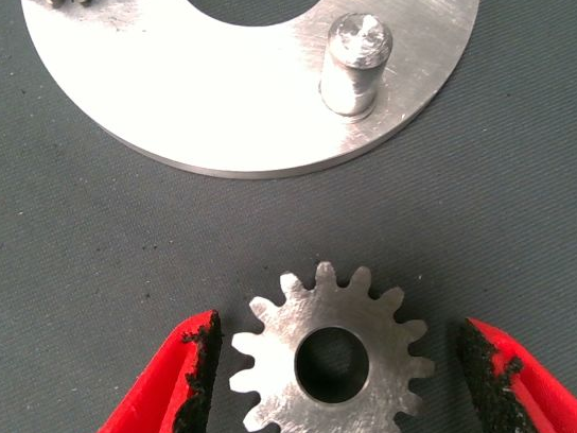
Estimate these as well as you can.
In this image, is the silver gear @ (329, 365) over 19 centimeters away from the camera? No.
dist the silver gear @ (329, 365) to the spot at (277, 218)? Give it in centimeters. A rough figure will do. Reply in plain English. ~4 centimeters
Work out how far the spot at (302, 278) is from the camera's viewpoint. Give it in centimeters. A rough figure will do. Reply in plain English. Around 11 centimeters.
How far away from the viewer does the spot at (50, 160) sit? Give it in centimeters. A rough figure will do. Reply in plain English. I'd estimate 12 centimeters.
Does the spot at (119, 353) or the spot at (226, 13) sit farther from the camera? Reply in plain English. Farther: the spot at (226, 13)
